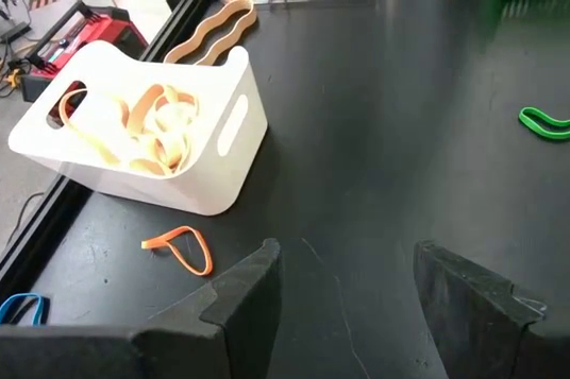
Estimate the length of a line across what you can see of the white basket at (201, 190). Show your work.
Real span ≈ 21.2 cm
Opposite edges: (42, 92), (262, 139)
Apparent span = √((262 - 42)² + (139 - 92)²) = 225 px
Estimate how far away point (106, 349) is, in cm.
3.5
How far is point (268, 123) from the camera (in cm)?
35.9
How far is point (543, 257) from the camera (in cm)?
24.5
